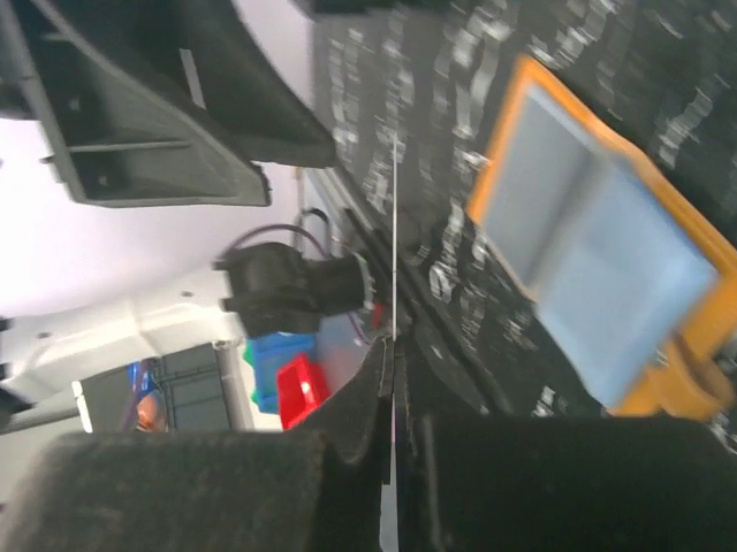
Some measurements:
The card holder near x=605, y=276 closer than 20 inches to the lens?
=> Yes
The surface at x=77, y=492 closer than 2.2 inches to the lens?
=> Yes
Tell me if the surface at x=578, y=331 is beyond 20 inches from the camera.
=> No
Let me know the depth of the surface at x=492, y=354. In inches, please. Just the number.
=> 13.1
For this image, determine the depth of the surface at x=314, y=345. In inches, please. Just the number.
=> 36.7
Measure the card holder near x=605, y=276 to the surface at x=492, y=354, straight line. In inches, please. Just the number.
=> 5.6
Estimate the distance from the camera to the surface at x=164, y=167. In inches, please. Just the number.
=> 8.0
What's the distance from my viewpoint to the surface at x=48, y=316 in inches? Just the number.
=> 18.1
